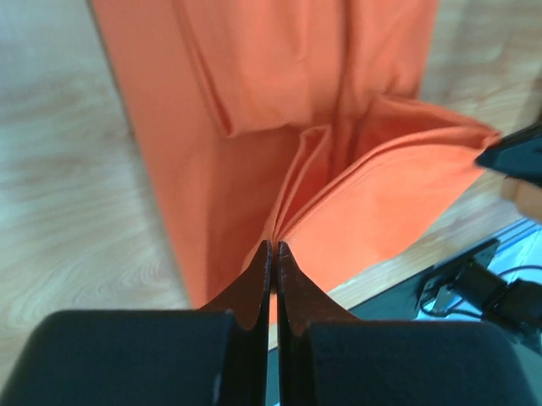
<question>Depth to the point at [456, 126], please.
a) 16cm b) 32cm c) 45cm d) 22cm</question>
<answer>d) 22cm</answer>
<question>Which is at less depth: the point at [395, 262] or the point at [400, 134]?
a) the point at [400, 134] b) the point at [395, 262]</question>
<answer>a) the point at [400, 134]</answer>
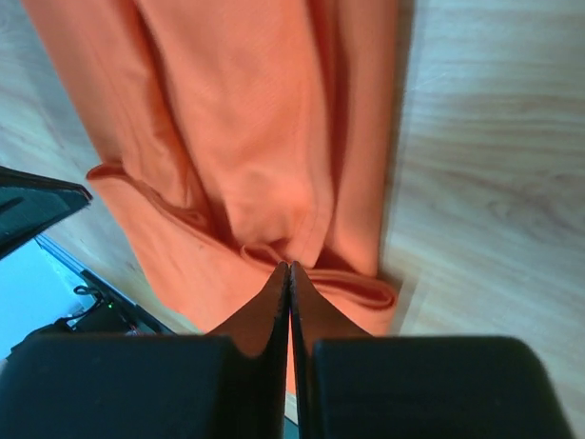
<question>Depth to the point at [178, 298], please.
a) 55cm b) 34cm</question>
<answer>b) 34cm</answer>
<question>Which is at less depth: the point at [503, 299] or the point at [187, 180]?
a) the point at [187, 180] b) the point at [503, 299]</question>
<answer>b) the point at [503, 299]</answer>
